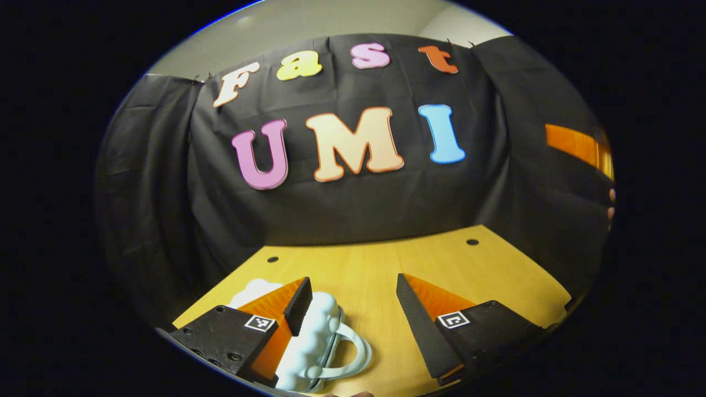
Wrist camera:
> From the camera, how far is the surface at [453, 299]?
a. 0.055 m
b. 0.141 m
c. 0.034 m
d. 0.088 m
d.
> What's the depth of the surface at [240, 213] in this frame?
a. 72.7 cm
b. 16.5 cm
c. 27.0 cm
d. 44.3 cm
a.
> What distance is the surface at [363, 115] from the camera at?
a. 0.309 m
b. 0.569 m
b.
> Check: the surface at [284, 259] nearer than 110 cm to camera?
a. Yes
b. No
a.
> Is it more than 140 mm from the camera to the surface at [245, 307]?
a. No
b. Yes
a.
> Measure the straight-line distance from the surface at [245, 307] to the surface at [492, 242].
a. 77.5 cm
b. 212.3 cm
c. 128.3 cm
a.
